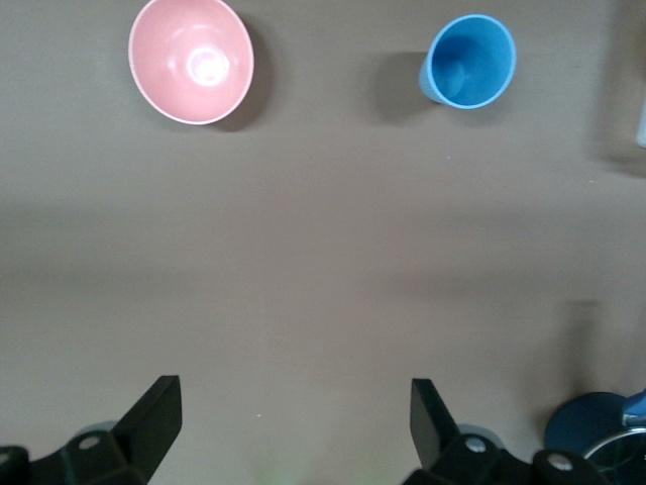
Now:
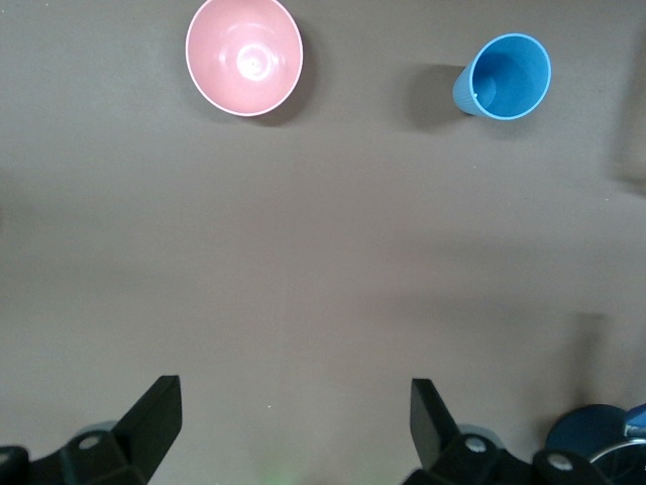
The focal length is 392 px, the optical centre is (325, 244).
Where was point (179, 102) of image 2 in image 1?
[134, 114]
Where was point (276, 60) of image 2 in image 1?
[228, 61]
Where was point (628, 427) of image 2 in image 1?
[626, 417]
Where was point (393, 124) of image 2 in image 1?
[358, 119]
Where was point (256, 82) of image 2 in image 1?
[211, 87]
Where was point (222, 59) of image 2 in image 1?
[172, 65]
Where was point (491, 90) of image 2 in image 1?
[459, 75]
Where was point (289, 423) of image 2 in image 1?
[281, 431]
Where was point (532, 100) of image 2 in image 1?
[498, 84]
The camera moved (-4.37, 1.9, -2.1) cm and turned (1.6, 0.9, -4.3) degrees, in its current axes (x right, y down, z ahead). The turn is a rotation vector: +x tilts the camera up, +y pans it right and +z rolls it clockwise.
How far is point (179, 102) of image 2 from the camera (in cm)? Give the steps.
Same point in image 1: (134, 114)
Lens distortion: small
With the camera's turn undone = (134, 114) rotated by (-1.6, -0.9, 4.3) degrees = (138, 111)
Disparity in x = 138 - 179 = -41 px
Pixels from centre = 138 - 325 = -187 px
Depth = (focal length * move right - pixels from centre * move ahead) / disparity = (392 * (-4.37) - (-187) * (-2.1)) / (-41) = (-1713.04 - 392.7) / (-41) = -2105.74 / (-41) = 51.4 cm
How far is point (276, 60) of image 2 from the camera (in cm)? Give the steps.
Same point in image 1: (228, 61)
Lens distortion: small
With the camera's turn undone = (228, 61) rotated by (-1.6, -0.9, 4.3) degrees = (236, 67)
Disparity in x = 236 - 276 = -40 px
Pixels from centre = 236 - 325 = -89 px
Depth = (focal length * move right - pixels from centre * move ahead) / disparity = (392 * (-4.37) - (-89) * (-2.1)) / (-40) = (-1713.04 - 186.9) / (-40) = -1899.94 / (-40) = 47.5 cm
